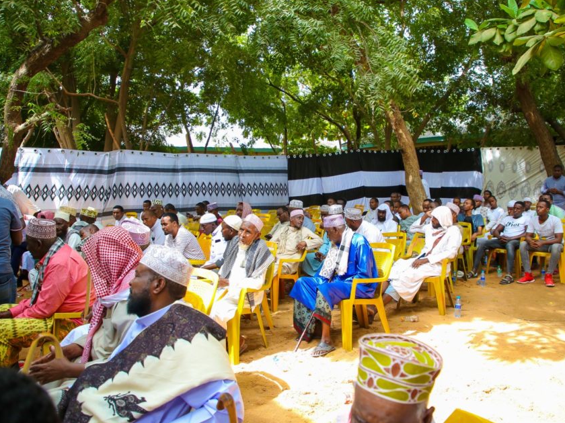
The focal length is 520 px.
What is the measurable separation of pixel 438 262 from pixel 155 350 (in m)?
4.92

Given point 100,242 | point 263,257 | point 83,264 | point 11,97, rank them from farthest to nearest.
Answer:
point 11,97 > point 263,257 > point 83,264 > point 100,242

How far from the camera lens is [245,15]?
789cm

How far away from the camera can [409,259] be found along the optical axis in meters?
7.05

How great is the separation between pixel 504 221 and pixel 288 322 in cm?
466

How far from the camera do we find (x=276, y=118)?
1790 centimetres

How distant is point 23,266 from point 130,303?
20.7 feet

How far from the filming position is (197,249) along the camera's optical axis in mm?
7613

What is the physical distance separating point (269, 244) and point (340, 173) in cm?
750

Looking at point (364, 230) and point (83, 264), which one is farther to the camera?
point (364, 230)

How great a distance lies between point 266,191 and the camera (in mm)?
14497

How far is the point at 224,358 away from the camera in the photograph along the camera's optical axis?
2501 mm

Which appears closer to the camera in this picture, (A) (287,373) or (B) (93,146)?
(A) (287,373)

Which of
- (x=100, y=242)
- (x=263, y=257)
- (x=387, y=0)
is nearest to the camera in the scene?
(x=100, y=242)

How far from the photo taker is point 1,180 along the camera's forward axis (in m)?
7.29

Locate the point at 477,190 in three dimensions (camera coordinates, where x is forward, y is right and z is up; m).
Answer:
(14.01, 5.28, 0.57)

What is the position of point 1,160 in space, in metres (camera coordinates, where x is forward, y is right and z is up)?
(7.21, -3.80, 0.70)

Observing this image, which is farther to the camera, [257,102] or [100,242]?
[257,102]

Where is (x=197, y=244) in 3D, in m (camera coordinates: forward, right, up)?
(7.68, -1.24, -0.48)

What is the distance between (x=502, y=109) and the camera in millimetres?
13874

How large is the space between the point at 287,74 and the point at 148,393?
19.0 m

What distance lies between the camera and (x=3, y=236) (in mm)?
4279

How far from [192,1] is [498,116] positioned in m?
10.0
